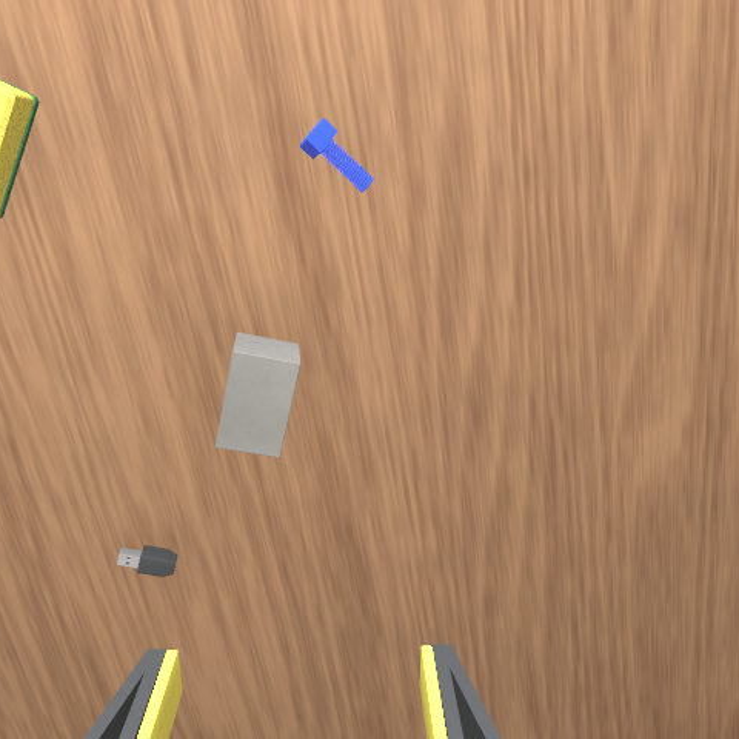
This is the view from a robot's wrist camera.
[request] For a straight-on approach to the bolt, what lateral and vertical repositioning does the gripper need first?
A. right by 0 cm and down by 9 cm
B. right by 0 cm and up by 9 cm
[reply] B
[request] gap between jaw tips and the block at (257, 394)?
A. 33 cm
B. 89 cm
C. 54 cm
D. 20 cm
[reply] D
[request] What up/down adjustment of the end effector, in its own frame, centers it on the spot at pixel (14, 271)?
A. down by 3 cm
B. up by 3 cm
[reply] B
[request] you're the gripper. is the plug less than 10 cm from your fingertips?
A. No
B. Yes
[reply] A
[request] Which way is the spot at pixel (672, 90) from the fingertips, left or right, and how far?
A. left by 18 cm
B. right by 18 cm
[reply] B
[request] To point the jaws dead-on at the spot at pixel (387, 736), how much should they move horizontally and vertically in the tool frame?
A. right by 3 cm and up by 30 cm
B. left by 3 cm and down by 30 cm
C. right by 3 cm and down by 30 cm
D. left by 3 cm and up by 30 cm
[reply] C
